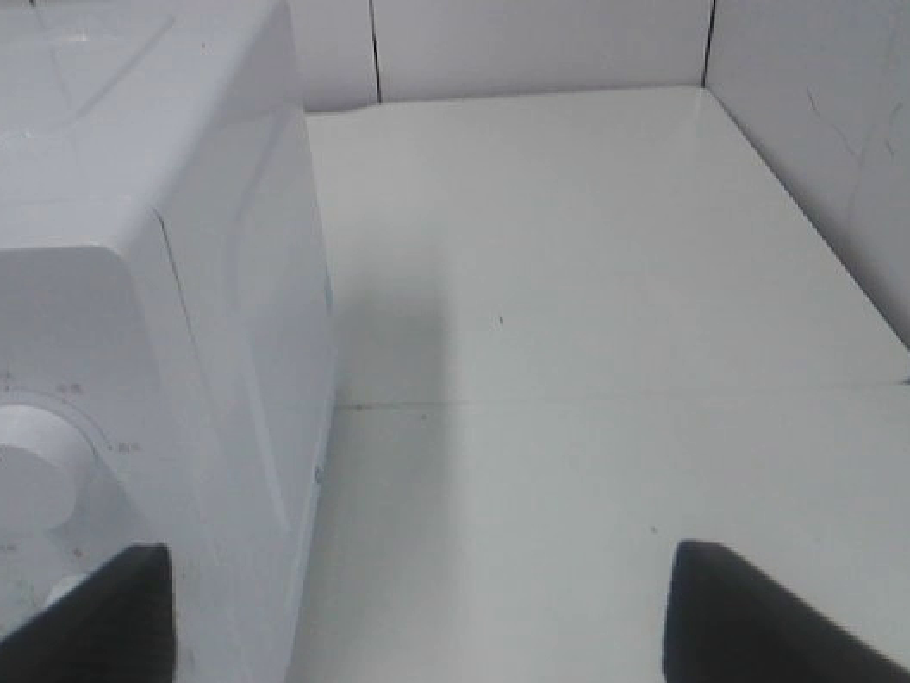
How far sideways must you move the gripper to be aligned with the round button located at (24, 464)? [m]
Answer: 0.114 metres left
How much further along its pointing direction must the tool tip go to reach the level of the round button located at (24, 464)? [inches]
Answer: ~5.2 inches
